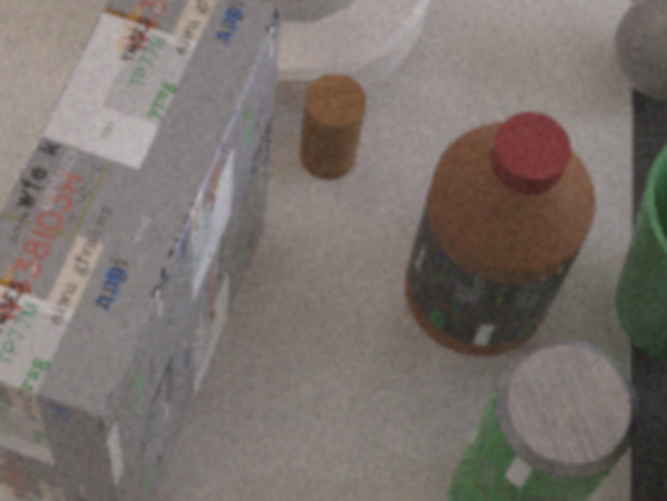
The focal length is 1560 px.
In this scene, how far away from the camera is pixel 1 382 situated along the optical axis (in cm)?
49.7

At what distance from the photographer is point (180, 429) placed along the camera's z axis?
2.236 ft

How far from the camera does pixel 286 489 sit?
2.236 ft

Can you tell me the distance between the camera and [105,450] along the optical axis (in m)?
0.524

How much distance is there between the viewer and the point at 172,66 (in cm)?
54.9

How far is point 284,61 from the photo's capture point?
2.396ft

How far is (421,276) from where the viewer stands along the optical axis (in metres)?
0.682

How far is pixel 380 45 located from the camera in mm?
738
